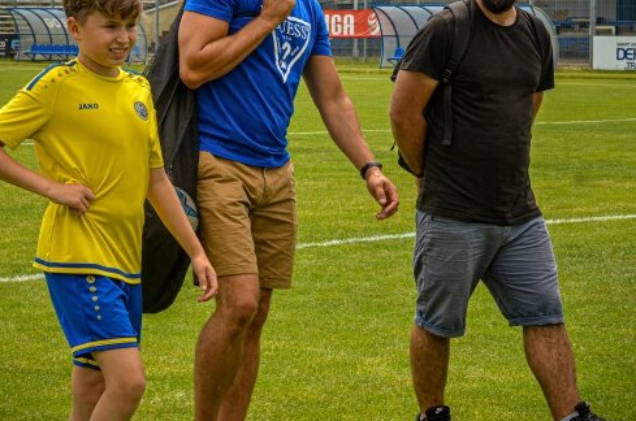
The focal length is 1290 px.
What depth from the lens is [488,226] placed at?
520 centimetres

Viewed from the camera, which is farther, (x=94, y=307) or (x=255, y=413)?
(x=255, y=413)

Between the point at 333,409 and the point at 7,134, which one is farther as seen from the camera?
the point at 333,409

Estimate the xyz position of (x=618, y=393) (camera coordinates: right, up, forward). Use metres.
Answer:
(1.43, -0.87, 6.14)

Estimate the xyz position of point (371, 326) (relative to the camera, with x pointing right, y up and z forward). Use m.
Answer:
(0.31, -0.67, 7.47)

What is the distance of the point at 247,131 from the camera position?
4825 millimetres

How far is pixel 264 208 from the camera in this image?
4.92 metres

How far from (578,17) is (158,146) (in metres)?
45.5

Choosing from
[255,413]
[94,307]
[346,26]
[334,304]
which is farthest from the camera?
[346,26]

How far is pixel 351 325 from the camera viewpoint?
749 centimetres

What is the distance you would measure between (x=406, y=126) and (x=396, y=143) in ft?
0.91

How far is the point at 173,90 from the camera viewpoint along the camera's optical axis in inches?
187

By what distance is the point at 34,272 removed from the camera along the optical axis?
351 inches

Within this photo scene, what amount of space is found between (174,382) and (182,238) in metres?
2.08

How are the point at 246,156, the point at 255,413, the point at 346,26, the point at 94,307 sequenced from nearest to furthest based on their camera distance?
the point at 94,307
the point at 246,156
the point at 255,413
the point at 346,26

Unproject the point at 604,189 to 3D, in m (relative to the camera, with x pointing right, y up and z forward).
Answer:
(2.98, 0.22, 13.43)

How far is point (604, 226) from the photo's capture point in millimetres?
11008

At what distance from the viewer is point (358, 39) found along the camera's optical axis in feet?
186

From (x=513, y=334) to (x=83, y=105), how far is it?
3827mm

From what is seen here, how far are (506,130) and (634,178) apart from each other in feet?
31.1

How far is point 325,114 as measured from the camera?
5.30 meters

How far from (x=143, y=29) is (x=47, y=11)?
173 inches

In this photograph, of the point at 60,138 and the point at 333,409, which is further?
the point at 333,409
